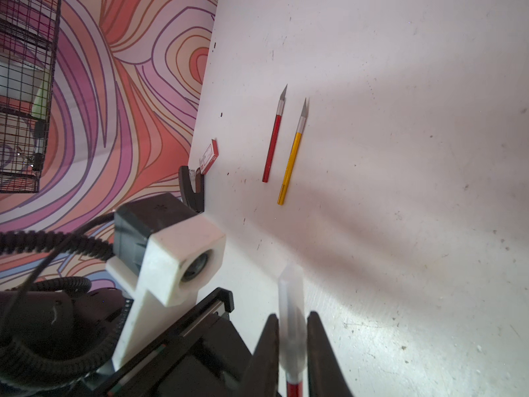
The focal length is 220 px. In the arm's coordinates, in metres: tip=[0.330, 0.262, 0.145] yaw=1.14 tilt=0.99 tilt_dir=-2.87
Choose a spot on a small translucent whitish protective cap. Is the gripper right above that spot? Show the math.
Small translucent whitish protective cap: at (289, 339)
Spot straight below the gripper: (296, 324)
Gap right in the image ≈ 0.005 m (measured parallel to the ground, though from here the point appears left of the landing spot)
Gap up in the image ≈ -0.002 m
Image right, in the arm's axes = (cos(yaw), sin(yaw)) = (cos(1.14), sin(1.14)) = (0.418, 0.909)
Image up, in the arm's axes = (-sin(yaw), cos(yaw)) = (-0.909, 0.418)
Move = gap right × image right + gap up × image up = 0.005 × (0.418, 0.909) + (-0.002) × (-0.909, 0.418) = (0.004, 0.004) m
Goal = tip + move = (0.330, 0.262) + (0.004, 0.004) = (0.334, 0.266) m
Distance to move = √(0.004² + 0.004²) = 0.006 m
Lined up (within 0.02 m)? 0.006 < 0.02, so yes
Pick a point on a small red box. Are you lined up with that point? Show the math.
Small red box: at (210, 156)
Spot straight below the gripper: (296, 324)
Gap right in the image ≈ -0.375 m
Gap up in the image ≈ 0.217 m
Image right, in the arm's axes = (cos(yaw), sin(yaw)) = (cos(1.14), sin(1.14)) = (0.418, 0.909)
Image up, in the arm's axes = (-sin(yaw), cos(yaw)) = (-0.909, 0.418)
Move = gap right × image right + gap up × image up = -0.375 × (0.418, 0.909) + 0.217 × (-0.909, 0.418) = (-0.354, -0.250) m
Goal = tip + move = (0.330, 0.262) + (-0.354, -0.250) = (-0.024, 0.012) m
Distance to move = √((-0.354)² + (-0.250)²) = 0.433 m
Lined up (within 0.02 m)? 0.433 ≥ 0.02, so no
